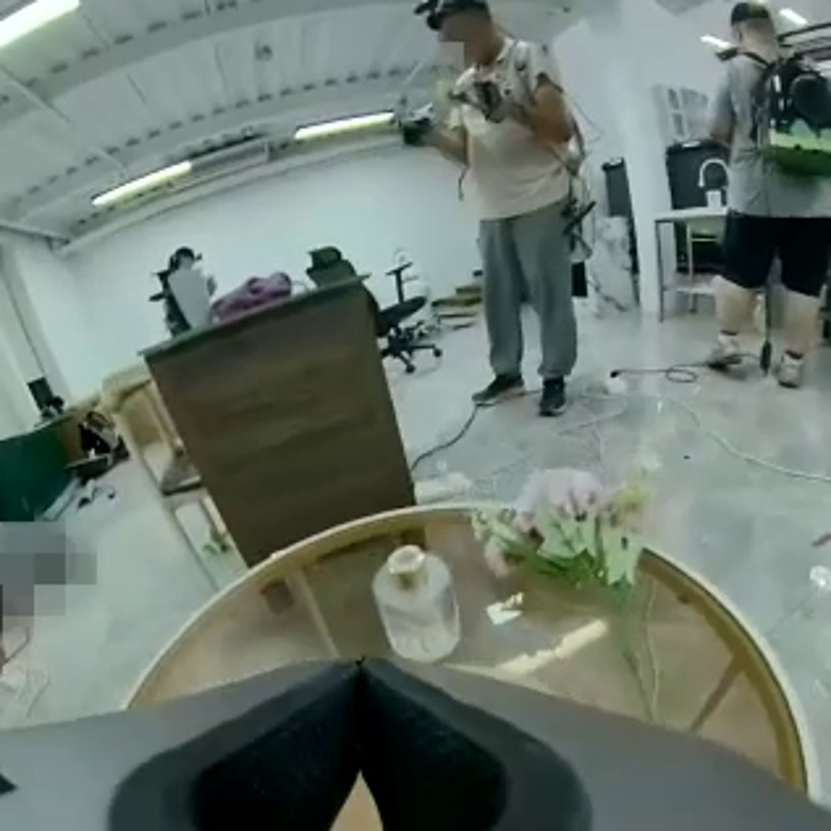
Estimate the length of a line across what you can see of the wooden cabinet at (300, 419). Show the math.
Actual size ≈ 45.9 cm
Opposite edges: (191, 460), (387, 387)
Size in the image = √((387 − 191)² + (460 − 387)²) = 209 px
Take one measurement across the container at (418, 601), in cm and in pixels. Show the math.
Actual size ≈ 6.6 cm
Opposite edges: (382, 614), (455, 593)
Size in the image = √((455 − 382)² + (614 − 593)²) = 76 px
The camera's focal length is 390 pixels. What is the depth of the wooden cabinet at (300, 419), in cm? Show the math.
Distance from the camera = focal length × actual size ÷ size in the image = 390 × 45.9 ÷ 209 = 85.7 cm
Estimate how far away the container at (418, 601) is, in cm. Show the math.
Distance from the camera = focal length × actual size ÷ size in the image = 390 × 6.6 ÷ 76 = 33.9 cm
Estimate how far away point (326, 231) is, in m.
4.799
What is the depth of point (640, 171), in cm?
225.9
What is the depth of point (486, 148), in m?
1.211
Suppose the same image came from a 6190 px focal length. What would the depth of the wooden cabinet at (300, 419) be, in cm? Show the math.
Distance from the camera = focal length × actual size ÷ size in the image = 6190 × 45.9 ÷ 209 = 1359.4 cm
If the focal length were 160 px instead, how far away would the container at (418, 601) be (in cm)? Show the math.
Distance from the camera = focal length × actual size ÷ size in the image = 160 × 6.6 ÷ 76 = 13.9 cm
